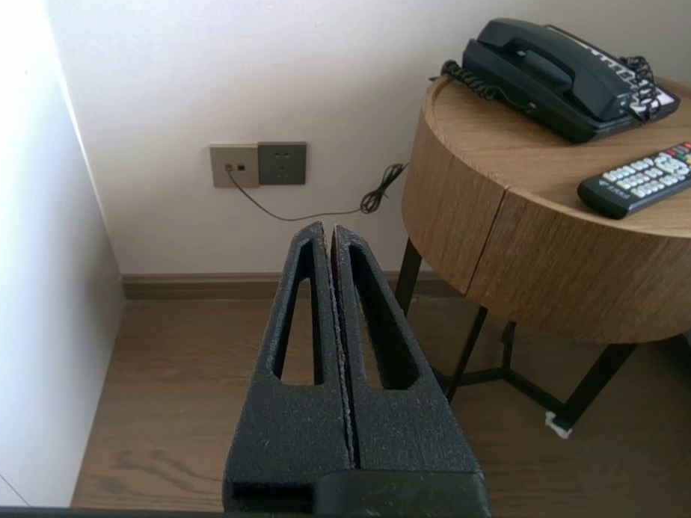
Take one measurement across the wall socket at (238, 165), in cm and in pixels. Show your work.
Physical size: about 8.9 cm
Endpoints: (211, 166), (258, 165)
Apparent size = sqrt((258 - 211)^2 + (166 - 165)^2) = 47 px
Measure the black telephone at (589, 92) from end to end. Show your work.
Physical size: about 24.2 cm
Endpoints: (465, 49), (661, 118)
Apparent size = sqrt((661 - 465)^2 + (118 - 49)^2) = 208 px
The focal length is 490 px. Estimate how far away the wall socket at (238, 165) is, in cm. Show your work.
Distance = focal length * physical size / apparent size = 490 * 8.9 / 47 = 92.8 cm
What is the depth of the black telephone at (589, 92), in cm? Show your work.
Distance = focal length * physical size / apparent size = 490 * 24.2 / 208 = 57.0 cm
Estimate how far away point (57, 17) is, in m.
0.737
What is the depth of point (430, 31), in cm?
75.6
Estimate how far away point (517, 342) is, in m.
1.064
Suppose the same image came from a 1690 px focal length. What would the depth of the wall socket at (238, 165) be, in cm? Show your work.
Distance = focal length * physical size / apparent size = 1690 * 8.9 / 47 = 320.0 cm
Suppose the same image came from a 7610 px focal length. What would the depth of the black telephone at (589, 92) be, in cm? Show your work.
Distance = focal length * physical size / apparent size = 7610 * 24.2 / 208 = 885.4 cm
